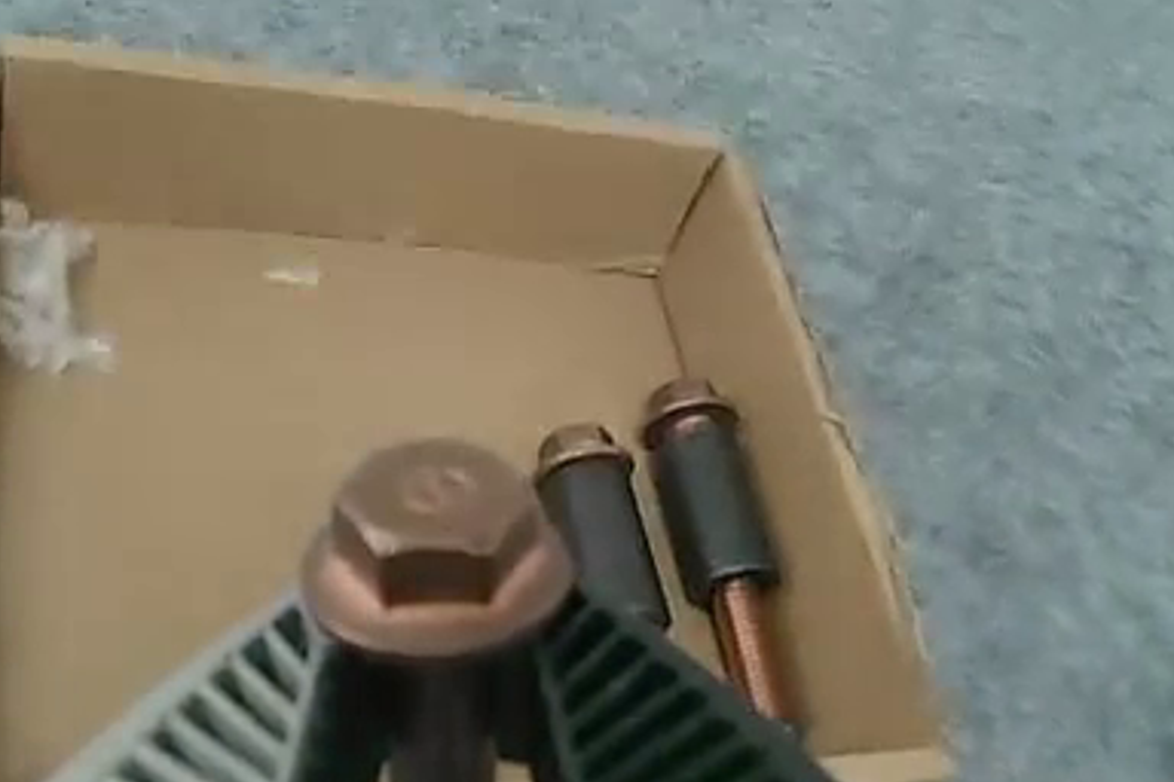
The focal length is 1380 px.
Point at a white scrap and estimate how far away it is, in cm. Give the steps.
Location: (47, 288)
Opposite edges: (38, 217), (57, 374)
Size in the image = √((57 − 38)² + (374 − 217)²) = 158 px
True size ≈ 3.1 cm
Depth = focal length × true size / size in the image = 1380 × 3.1 / 158 = 27.1 cm
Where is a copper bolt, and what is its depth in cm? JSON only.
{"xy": [438, 560], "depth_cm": 10.2}
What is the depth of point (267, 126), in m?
0.285
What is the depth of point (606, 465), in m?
0.270
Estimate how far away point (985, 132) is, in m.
0.418
